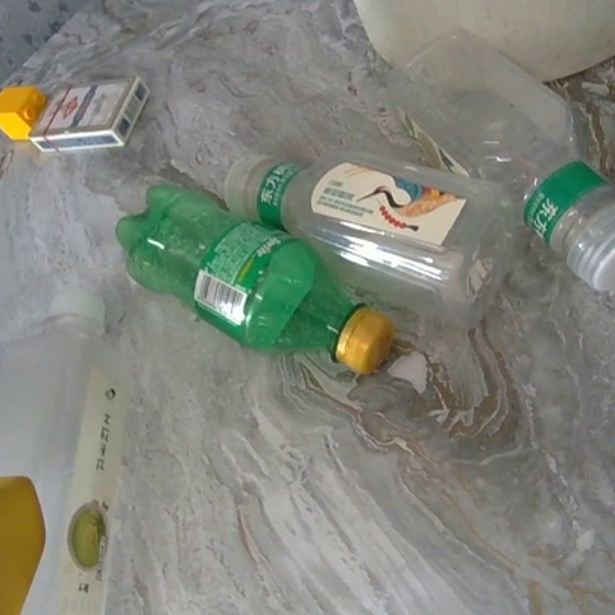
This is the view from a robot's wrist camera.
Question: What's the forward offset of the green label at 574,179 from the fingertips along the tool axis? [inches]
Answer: 7.4 inches

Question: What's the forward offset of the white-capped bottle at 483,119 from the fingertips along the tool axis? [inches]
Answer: 8.9 inches

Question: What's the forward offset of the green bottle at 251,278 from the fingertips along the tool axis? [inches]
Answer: 7.4 inches

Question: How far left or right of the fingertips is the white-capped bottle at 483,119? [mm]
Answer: 76 millimeters right

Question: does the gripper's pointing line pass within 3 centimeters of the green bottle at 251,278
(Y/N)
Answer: N

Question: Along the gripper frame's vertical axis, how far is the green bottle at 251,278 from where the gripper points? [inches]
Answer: 1.9 inches down

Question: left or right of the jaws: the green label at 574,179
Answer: right

